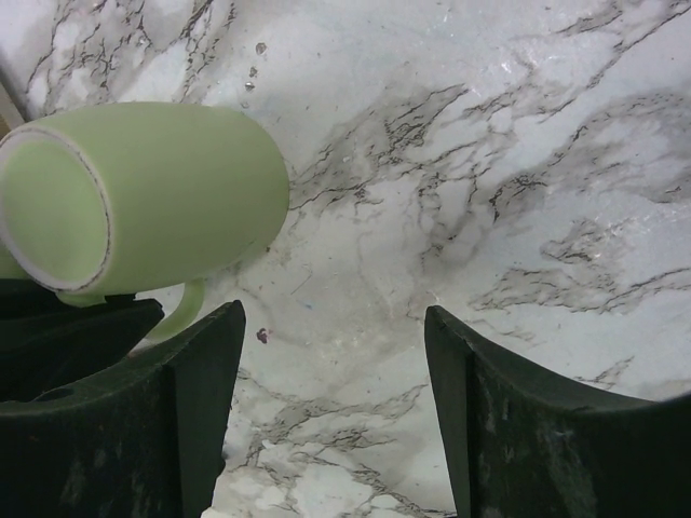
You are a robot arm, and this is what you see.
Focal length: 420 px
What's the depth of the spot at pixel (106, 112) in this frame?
about 15 centimeters
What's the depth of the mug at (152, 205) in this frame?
about 14 centimeters
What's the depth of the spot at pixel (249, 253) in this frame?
about 22 centimeters
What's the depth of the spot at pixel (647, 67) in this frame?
about 16 centimeters
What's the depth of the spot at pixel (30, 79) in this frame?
about 26 centimeters
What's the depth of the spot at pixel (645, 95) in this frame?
about 16 centimeters
